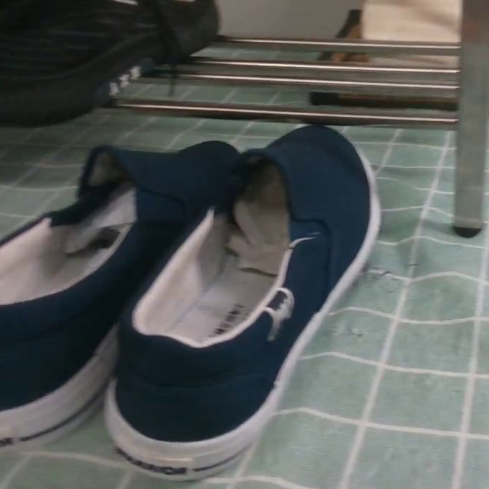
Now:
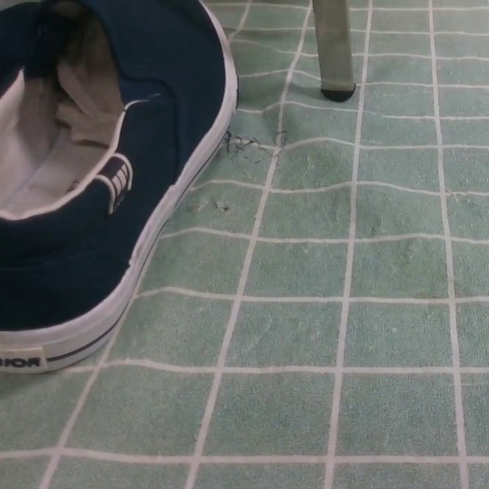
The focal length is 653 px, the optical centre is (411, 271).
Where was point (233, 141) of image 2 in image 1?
[370, 271]
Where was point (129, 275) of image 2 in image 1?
[275, 396]
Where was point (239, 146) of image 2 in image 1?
[375, 276]
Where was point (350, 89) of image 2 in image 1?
[479, 227]
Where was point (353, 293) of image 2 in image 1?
[470, 429]
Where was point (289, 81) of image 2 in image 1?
[424, 217]
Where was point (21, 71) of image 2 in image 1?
[210, 210]
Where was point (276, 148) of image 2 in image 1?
[407, 280]
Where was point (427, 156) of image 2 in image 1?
out of view
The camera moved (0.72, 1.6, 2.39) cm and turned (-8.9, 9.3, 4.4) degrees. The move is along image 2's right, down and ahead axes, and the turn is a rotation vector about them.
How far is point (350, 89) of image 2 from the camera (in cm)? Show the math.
In image 1: (479, 227)
Lens distortion: small
Corrected for the turn = (479, 227) rotated by (8.9, -9.3, -4.4) degrees = (365, 122)
Disparity in y = 122 - 89 = 33 px
Pixels from centre = 122 - 271 = -149 px
Depth = (focal length * move down - pixels from centre * move ahead) / disparity = (653 * 1.6 - (-149) * 2.39) / 33 = (1044.8 - (-356.11)) / 33 = 1400.91 / 33 = 42.5 cm
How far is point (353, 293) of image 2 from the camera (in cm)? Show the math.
In image 1: (470, 429)
Lens distortion: small
Corrected for the turn = (470, 429) rotated by (8.9, -9.3, -4.4) degrees = (371, 324)
Disparity in y = 324 - 293 = 31 px
Pixels from centre = 324 - 271 = 53 px
Depth = (focal length * move down - pixels from centre * move ahead) / disparity = (653 * 1.6 - 53 * 2.39) / 31 = (1044.8 - 126.67) / 31 = 918.13 / 31 = 29.6 cm
